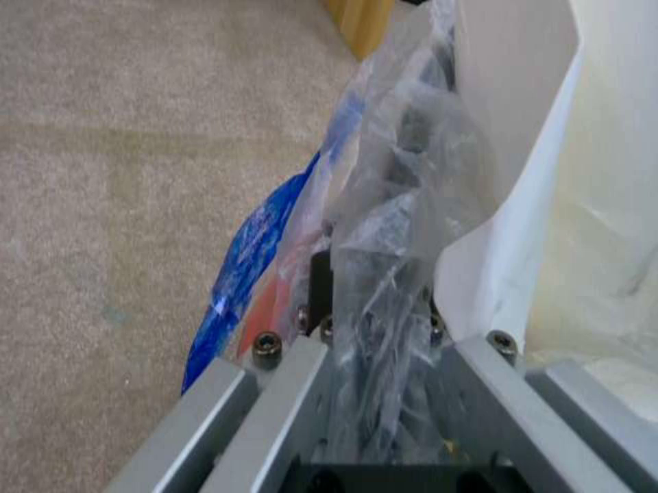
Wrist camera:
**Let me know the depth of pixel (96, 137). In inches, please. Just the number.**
18.4

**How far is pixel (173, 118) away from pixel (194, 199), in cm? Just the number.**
13.9

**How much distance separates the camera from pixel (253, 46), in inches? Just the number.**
29.4

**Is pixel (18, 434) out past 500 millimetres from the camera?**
no

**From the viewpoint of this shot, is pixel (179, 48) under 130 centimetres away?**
yes

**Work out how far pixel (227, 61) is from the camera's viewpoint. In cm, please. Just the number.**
67.8

